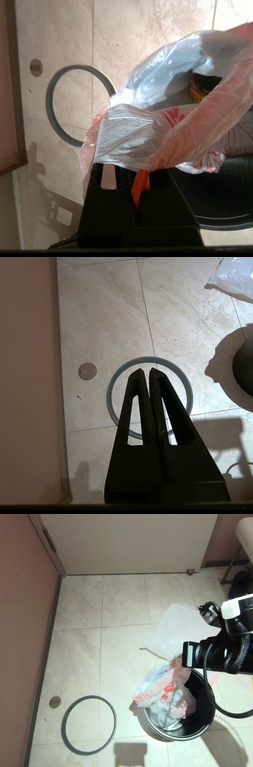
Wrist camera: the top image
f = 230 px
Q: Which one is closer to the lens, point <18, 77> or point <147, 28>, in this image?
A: Point <147, 28>
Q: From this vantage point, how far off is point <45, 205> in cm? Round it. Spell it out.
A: Eighty-eight centimetres
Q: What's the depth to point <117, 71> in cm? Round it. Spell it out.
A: Sixty-three centimetres
